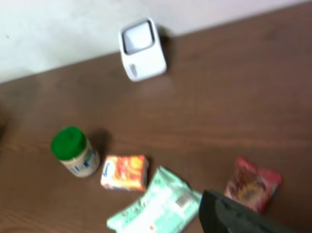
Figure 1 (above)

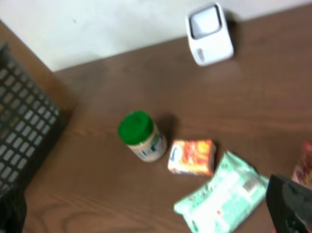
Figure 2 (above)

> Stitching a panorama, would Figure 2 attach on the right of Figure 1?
no
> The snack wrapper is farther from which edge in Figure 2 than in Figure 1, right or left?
left
